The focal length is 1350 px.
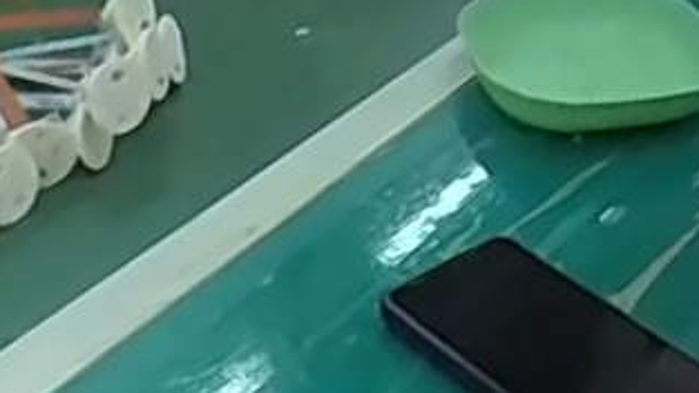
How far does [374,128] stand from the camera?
0.741 m

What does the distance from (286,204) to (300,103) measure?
134 millimetres

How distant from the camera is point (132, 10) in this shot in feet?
2.563

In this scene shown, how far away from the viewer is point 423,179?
68.9 centimetres

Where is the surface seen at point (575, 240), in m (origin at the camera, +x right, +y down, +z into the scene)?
(0.107, 0.021, 0.633)

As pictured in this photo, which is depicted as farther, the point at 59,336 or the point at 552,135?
the point at 552,135

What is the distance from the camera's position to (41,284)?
64.8 cm

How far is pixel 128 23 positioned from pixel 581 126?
0.868ft

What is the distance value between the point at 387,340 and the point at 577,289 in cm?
8.9

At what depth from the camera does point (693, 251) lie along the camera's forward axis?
62.5 cm

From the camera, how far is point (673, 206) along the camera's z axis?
0.660m

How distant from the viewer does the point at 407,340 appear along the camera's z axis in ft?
1.869

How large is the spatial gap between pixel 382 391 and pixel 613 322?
107 millimetres

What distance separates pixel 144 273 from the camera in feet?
2.124

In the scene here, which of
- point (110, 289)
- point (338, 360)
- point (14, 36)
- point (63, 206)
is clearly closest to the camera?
point (338, 360)

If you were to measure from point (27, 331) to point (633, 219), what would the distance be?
289 millimetres

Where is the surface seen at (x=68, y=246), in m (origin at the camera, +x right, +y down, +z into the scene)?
(-0.138, 0.025, 0.680)

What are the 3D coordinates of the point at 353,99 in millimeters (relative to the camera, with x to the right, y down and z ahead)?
(3, -57, 792)

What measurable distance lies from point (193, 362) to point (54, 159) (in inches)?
7.23

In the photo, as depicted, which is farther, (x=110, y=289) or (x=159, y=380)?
(x=110, y=289)

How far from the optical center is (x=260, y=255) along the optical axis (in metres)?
0.650

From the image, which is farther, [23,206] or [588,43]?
[588,43]

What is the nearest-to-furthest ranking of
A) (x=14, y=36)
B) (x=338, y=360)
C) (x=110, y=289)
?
(x=338, y=360) → (x=110, y=289) → (x=14, y=36)
